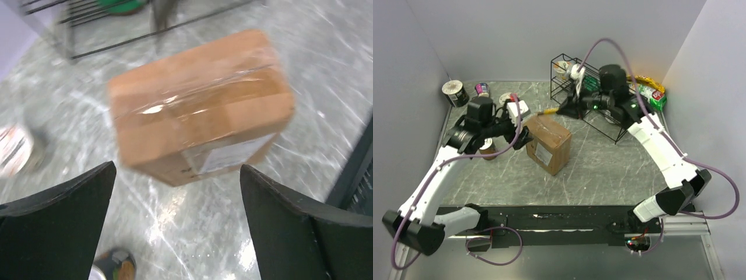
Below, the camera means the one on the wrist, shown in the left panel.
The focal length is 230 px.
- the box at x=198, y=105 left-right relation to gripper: right
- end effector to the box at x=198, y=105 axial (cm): 8.0
